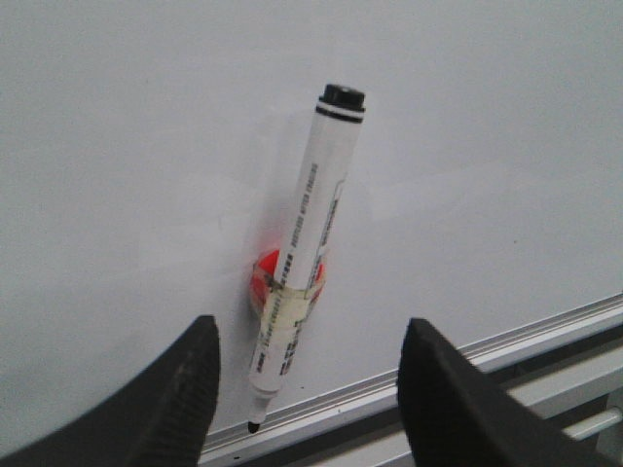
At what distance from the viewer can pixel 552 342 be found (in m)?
0.266

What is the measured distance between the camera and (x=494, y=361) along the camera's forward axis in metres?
0.257

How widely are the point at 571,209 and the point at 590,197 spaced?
0.011m

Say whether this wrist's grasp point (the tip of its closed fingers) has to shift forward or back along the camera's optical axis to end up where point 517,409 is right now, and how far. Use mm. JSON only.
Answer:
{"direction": "back", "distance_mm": 39}

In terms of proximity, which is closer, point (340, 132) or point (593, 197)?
point (340, 132)

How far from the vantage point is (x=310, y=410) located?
229 millimetres

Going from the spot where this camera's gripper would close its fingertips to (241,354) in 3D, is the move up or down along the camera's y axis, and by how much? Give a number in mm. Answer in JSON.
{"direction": "down", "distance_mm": 27}

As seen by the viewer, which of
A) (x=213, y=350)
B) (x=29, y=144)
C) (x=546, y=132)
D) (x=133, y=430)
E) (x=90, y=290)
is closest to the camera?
(x=133, y=430)

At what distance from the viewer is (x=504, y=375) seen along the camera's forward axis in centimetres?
27.2

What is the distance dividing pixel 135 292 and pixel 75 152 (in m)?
0.055

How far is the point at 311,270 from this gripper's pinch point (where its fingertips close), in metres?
0.053

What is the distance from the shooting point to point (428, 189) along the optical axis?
0.664 feet

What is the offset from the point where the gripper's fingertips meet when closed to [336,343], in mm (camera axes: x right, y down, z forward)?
(11, 26, 103)

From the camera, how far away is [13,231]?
0.154m

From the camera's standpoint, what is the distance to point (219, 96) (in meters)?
0.159

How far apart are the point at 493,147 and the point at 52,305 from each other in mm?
181

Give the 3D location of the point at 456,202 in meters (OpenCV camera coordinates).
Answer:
(0.063, -0.005, 0.210)

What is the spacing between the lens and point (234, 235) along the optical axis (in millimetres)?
181

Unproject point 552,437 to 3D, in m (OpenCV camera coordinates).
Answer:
(0.034, 0.032, 0.070)

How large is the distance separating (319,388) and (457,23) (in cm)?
16.7

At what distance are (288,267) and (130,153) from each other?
0.064m

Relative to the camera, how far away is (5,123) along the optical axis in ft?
0.465

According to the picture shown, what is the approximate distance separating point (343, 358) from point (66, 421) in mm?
116

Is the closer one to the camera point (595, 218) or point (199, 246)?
point (199, 246)

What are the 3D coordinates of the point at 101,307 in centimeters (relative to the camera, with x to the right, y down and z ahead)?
(-7.5, 3.4, 17.3)

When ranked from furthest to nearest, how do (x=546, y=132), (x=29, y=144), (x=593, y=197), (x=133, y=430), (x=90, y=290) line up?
(x=593, y=197) → (x=546, y=132) → (x=90, y=290) → (x=29, y=144) → (x=133, y=430)

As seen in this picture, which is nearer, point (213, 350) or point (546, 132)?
point (213, 350)
